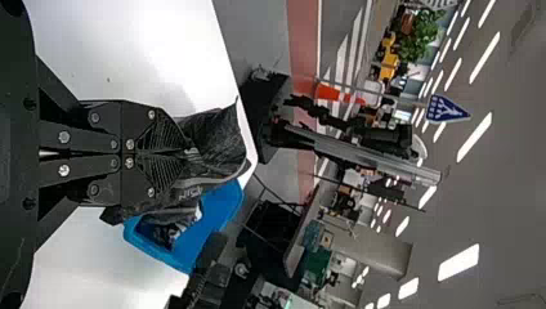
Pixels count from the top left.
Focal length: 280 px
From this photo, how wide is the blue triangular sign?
Roughly 39 cm.

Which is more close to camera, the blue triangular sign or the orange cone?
The blue triangular sign.

